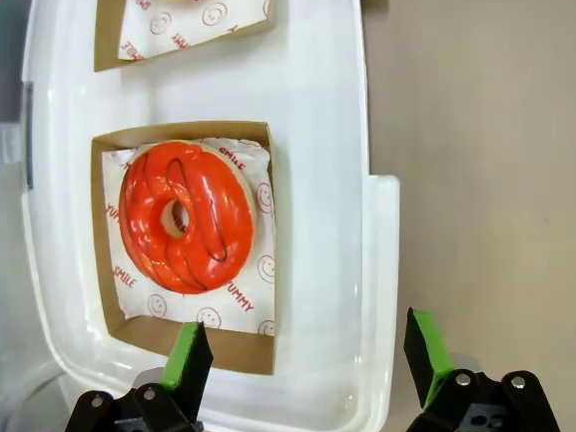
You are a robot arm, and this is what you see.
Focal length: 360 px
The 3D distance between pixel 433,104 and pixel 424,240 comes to 8 cm.
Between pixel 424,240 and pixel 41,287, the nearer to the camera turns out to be pixel 424,240.
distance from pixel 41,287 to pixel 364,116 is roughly 31 cm
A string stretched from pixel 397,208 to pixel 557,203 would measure 11 cm.
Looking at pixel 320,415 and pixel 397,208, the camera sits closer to pixel 397,208.
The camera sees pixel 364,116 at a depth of 18 cm.
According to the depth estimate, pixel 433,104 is 19 cm from the camera.
